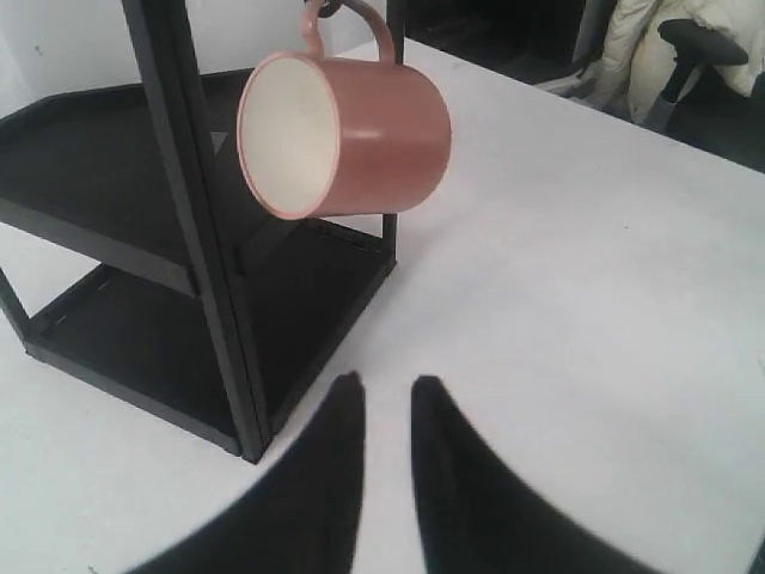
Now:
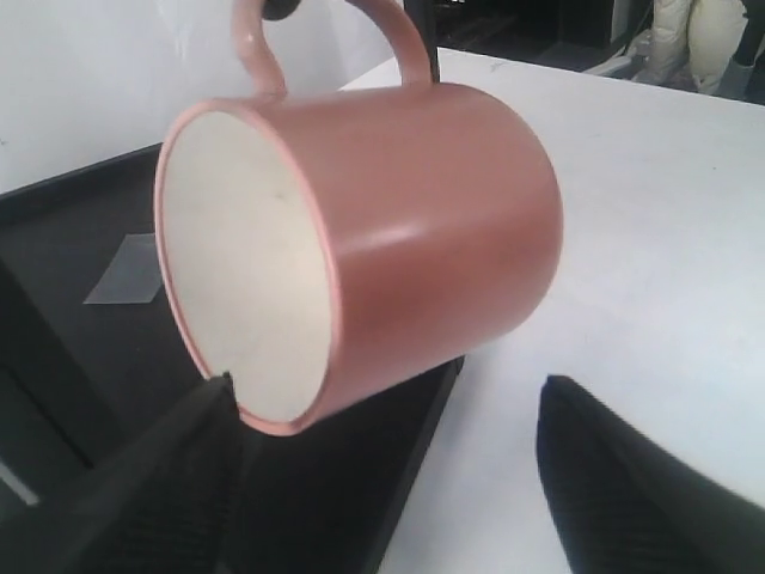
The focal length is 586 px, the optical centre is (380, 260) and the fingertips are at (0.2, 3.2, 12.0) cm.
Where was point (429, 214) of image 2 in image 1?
[386, 130]
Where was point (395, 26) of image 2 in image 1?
[375, 22]
